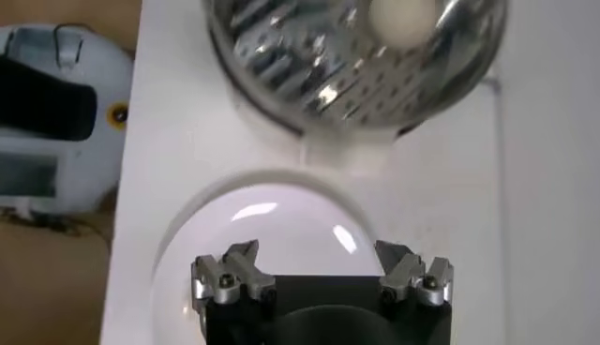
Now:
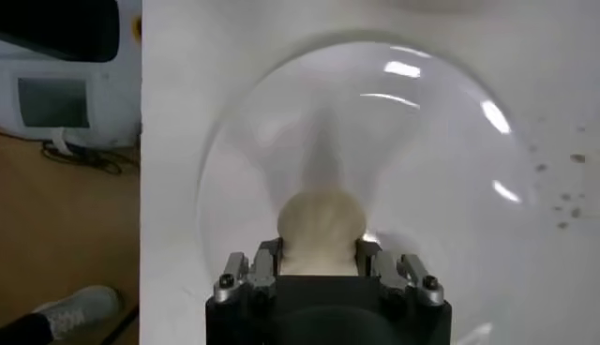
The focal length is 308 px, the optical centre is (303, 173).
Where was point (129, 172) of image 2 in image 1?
[89, 235]
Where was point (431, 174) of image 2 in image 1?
[320, 270]
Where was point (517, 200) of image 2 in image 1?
hidden
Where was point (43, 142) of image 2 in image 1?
[5, 209]
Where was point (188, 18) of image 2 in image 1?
[156, 158]
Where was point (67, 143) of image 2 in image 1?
[32, 211]
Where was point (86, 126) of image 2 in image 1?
[51, 195]
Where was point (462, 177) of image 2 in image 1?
[341, 272]
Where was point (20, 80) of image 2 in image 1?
out of view
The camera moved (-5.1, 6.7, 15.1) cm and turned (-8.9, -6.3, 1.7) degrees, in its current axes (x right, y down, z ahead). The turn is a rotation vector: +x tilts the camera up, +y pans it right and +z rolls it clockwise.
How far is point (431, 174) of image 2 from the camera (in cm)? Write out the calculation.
Match in image 1: (320, 270)
Lens distortion: small
Without the rotation = (320, 270) rotated by (8.9, 6.3, -1.7) degrees = (355, 219)
Shift in x = 355 − 431 = -76 px
Pixels from centre = 355 − 303 = 52 px
Depth = (focal length × move right − pixels from centre × move ahead) / shift = (308 × (-5.1) − 52 × 15.1) / (-76) = (-1570.8 − 785.2) / (-76) = -2356 / (-76) = 31.0 cm
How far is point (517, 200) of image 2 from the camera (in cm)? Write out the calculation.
Match in image 1: hidden, so can't triangulate
Estimated depth ≈ 30.5 cm
